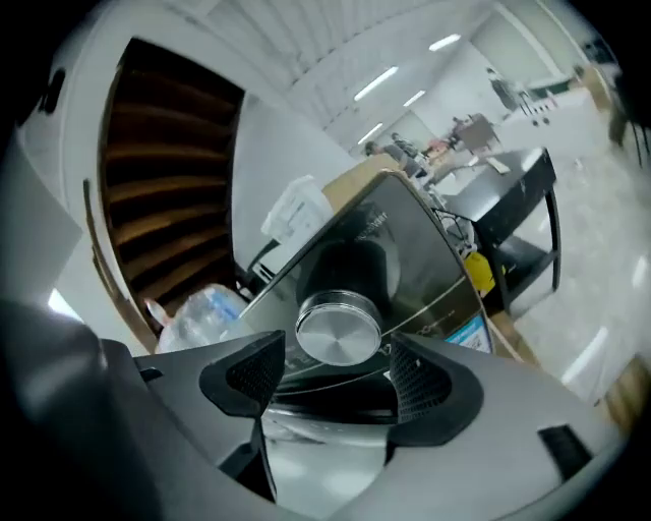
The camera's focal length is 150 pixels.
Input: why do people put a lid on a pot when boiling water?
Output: A lid traps heat and steam, so the water boils faster and uses less energy.
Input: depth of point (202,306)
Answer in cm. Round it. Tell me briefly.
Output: 62 cm, roughly.
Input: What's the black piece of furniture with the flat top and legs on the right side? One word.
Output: Table
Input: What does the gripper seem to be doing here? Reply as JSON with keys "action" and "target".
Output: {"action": "grasping or about to grasp", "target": "round silver-faced knob-like object"}
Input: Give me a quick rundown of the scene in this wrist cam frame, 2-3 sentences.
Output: A gripper with two dark textured jaws is right up at a round silver-topped object in front of a dark glossy panel. Behind it is a bright white room with strip lights and a shiny pale floor, with a black table or cart on the right and a dark brown slatted structure on the left. The far end of the room looks cluttered with assorted items.
